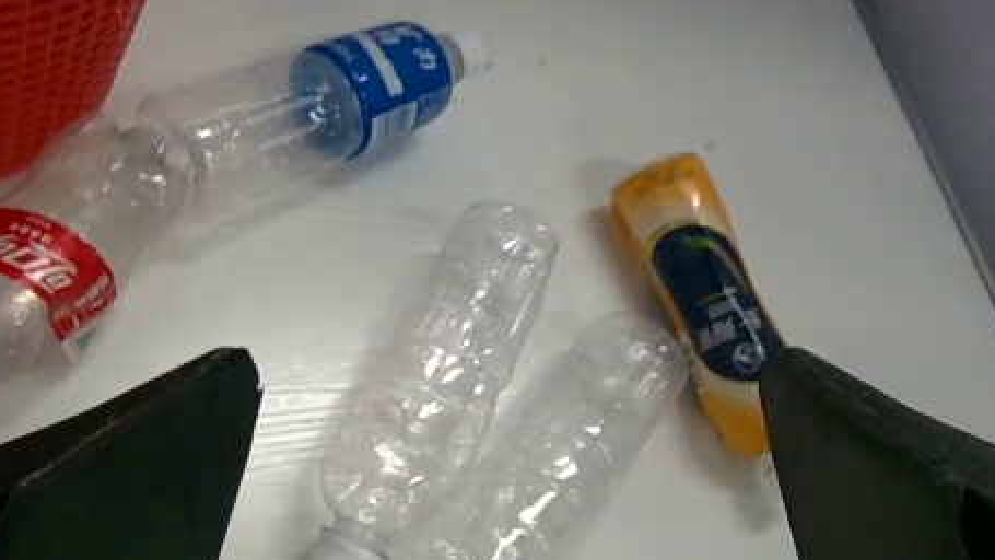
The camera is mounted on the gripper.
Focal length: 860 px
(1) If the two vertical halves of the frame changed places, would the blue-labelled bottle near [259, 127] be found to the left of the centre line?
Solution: No
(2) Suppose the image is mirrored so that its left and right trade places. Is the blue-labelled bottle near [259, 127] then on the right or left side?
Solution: Right
